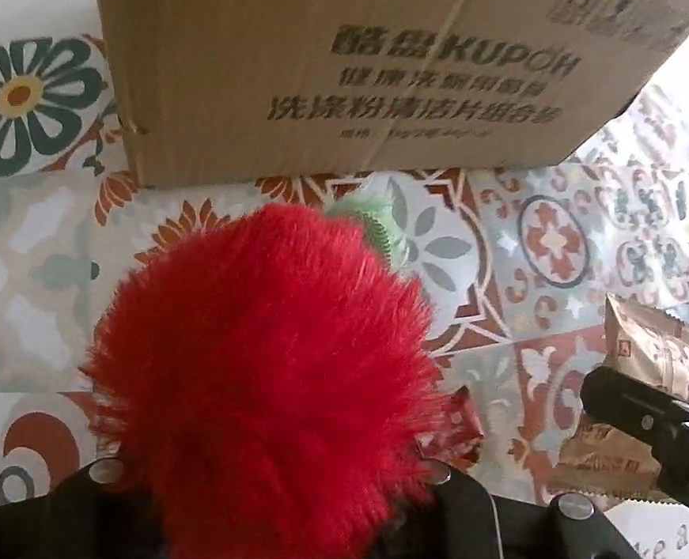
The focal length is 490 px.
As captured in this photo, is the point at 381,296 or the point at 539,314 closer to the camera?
the point at 381,296

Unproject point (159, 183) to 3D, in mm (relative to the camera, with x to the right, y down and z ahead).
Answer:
(-76, -40, 189)

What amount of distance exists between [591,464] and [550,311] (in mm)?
89

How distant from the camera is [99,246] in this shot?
0.184 meters

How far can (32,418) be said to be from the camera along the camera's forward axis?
155mm

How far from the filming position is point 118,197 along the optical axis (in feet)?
0.632

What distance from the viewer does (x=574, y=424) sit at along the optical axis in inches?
8.62

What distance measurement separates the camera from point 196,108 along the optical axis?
0.484 ft

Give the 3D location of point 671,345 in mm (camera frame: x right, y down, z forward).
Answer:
(141, 29, 172)

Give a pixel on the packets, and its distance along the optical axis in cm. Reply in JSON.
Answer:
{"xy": [650, 347], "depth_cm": 16.8}

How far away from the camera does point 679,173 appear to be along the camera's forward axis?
0.317 m

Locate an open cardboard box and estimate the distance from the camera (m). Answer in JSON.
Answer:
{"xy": [353, 23], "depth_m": 0.126}

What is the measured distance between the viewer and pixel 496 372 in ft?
0.707

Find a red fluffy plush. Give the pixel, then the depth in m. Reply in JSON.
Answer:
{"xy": [266, 394], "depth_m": 0.065}

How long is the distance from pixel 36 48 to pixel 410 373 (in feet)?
0.849

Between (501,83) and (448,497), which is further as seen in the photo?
(501,83)

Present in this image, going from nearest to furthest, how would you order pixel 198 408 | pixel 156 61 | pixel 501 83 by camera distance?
pixel 198 408, pixel 156 61, pixel 501 83

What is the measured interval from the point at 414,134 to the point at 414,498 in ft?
0.506

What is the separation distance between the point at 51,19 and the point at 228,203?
0.537 ft

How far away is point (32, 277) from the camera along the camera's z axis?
171mm
